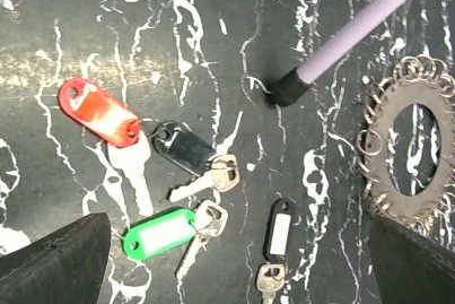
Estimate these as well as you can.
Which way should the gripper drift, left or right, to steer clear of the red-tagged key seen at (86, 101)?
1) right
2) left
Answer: 1
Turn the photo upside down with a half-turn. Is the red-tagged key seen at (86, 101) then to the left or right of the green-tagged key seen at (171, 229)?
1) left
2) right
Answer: 2
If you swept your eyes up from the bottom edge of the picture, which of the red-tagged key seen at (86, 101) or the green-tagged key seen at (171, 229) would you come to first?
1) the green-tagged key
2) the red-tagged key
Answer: 1
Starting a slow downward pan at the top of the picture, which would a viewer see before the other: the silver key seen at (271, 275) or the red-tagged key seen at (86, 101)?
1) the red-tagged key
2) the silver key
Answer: 1
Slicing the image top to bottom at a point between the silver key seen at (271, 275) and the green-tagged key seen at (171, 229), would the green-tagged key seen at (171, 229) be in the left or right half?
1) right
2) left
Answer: 2
